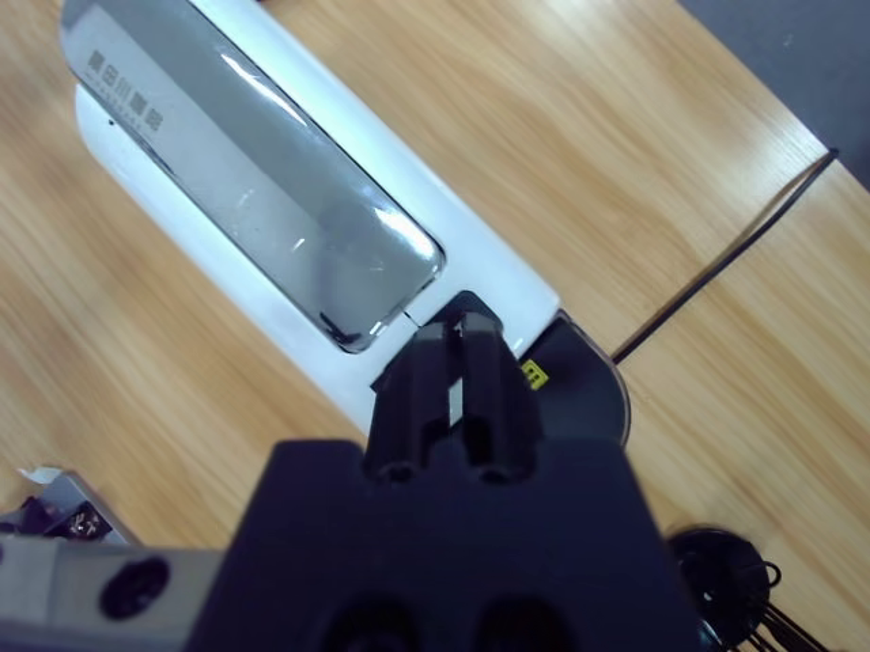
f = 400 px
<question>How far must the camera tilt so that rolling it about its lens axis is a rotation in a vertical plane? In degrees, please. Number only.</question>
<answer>85</answer>
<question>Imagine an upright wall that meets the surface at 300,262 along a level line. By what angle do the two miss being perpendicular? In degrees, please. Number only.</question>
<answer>14</answer>
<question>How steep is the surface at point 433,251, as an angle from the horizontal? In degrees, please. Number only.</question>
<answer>15</answer>
